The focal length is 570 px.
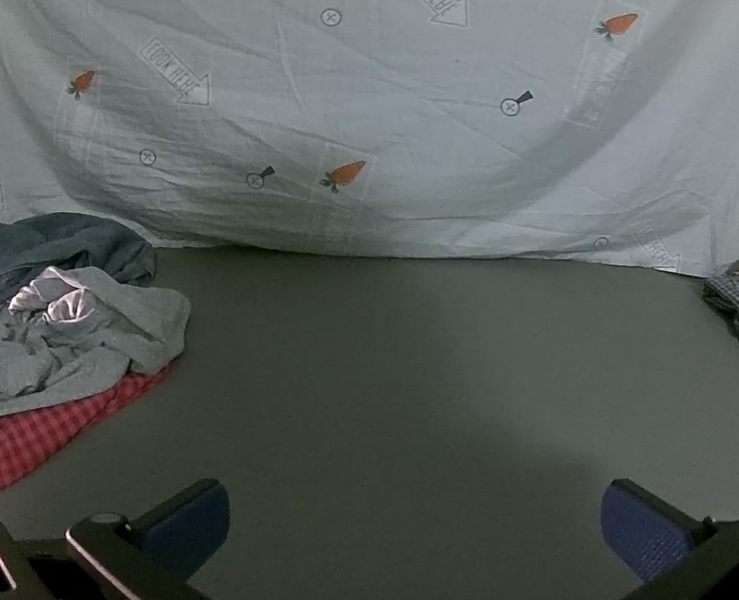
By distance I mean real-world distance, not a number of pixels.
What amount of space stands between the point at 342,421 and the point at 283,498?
0.117 metres

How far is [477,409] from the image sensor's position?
578mm

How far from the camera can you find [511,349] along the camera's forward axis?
68.4 cm

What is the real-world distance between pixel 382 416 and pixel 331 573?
198 millimetres

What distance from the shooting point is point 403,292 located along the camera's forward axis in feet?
2.660

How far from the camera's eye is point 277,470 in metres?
0.489

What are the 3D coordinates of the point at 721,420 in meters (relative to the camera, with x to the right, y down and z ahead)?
(0.413, 0.136, 0.561)

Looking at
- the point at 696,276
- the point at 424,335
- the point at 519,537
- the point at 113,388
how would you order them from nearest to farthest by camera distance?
the point at 519,537 → the point at 113,388 → the point at 424,335 → the point at 696,276

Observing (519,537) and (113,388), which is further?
(113,388)

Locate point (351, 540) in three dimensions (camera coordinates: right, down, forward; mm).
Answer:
(-17, 192, 423)

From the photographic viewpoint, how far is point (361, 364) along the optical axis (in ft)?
2.119

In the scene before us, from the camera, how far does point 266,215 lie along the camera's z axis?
0.870 m

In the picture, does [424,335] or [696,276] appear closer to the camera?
[424,335]

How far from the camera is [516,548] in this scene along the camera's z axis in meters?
0.413

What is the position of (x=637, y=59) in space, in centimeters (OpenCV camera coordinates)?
(39.9, -38.0, 73.9)

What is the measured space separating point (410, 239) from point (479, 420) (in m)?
0.394

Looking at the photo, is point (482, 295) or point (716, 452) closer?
point (716, 452)

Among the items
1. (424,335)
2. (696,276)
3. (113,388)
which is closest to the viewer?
(113,388)

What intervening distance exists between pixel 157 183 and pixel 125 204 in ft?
0.234

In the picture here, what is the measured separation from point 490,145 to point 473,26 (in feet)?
0.603

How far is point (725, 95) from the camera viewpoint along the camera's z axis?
2.477 ft

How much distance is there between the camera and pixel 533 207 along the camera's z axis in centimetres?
86.5

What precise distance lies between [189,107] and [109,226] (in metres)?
0.217
